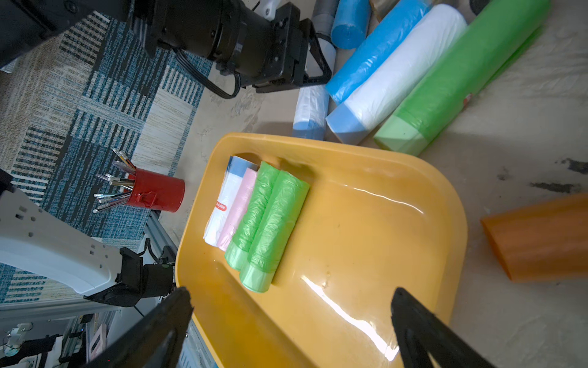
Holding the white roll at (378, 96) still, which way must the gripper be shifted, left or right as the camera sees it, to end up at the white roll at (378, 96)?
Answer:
right
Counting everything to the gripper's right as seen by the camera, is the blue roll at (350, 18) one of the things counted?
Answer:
yes
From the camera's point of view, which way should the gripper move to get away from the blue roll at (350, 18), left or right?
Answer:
left
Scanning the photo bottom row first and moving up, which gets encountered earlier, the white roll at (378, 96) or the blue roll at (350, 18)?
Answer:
the white roll
